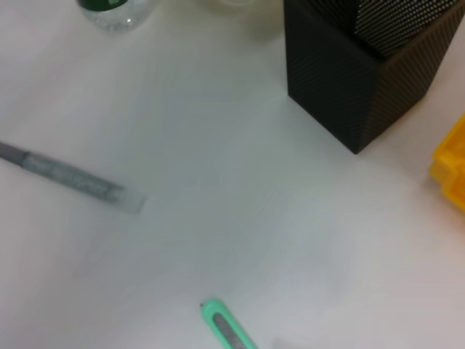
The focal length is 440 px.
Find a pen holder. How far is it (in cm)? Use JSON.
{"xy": [363, 73], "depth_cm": 22.7}
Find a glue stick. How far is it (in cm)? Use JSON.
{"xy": [73, 178], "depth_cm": 32.6}
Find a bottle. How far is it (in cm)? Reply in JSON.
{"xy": [112, 11], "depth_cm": 35.3}
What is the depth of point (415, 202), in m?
0.293
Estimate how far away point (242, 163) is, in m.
0.321
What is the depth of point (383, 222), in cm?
29.1
